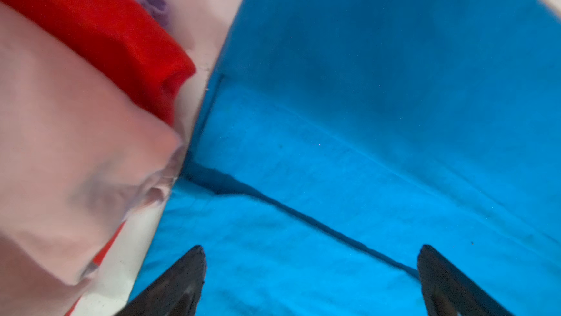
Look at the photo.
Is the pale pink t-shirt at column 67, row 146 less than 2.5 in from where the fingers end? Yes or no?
No.

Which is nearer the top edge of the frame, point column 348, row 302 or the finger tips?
The finger tips.

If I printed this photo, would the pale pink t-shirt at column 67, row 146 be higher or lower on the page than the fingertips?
Higher.

